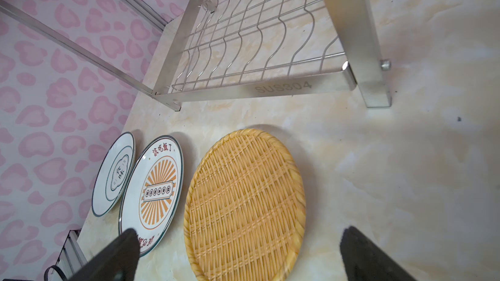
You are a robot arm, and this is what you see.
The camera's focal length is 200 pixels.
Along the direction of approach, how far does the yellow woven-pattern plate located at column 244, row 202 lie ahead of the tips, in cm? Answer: Roughly 12.1 centimeters
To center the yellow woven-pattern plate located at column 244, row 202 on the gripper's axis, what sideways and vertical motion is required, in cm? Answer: 0.8 centimeters right and 10.5 centimeters down
